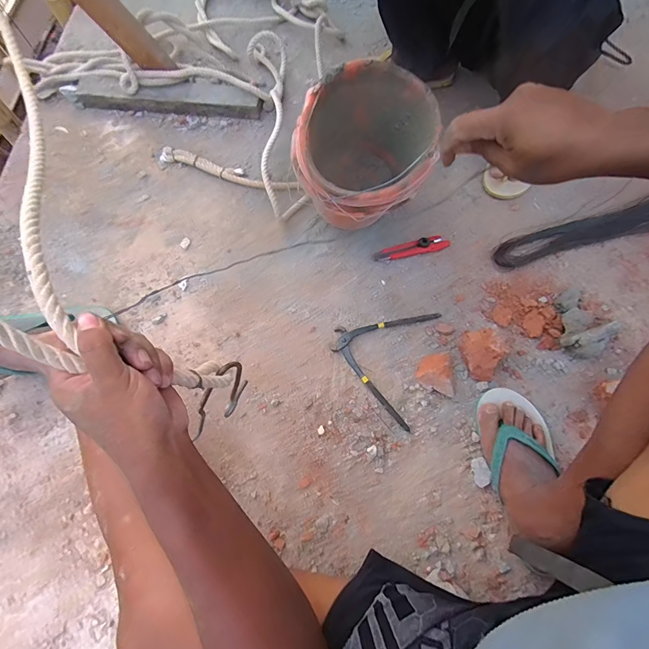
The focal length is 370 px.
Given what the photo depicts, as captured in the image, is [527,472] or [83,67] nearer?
[527,472]

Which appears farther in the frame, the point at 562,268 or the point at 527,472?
the point at 562,268

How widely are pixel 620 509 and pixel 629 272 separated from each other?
1.906 feet

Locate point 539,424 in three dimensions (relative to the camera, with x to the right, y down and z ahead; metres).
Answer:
(0.362, 0.169, 0.627)

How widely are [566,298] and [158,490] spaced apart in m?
0.751

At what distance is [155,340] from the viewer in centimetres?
70.8

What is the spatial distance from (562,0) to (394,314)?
47.0 centimetres

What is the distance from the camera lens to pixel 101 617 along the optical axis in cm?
57.5

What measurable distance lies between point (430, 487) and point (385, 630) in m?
0.252

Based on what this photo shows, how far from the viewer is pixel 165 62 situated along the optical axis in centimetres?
78.8

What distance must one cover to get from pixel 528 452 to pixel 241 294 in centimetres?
57.3

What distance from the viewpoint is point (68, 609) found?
58.0 centimetres

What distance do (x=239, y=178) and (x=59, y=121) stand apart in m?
0.443

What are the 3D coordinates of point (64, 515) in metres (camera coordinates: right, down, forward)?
(-0.436, 0.320, 0.624)

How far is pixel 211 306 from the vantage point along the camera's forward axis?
0.728 meters

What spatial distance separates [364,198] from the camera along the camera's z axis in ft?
1.839

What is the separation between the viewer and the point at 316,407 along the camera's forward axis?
664 millimetres

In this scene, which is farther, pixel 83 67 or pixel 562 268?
pixel 83 67

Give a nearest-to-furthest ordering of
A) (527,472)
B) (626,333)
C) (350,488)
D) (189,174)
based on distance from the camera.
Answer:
(527,472)
(350,488)
(626,333)
(189,174)

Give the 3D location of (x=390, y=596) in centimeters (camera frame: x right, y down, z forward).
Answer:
(7.7, 31.7, 43.5)

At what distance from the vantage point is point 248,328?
713mm

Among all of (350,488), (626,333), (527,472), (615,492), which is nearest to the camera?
(615,492)

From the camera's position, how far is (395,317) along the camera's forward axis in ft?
2.337
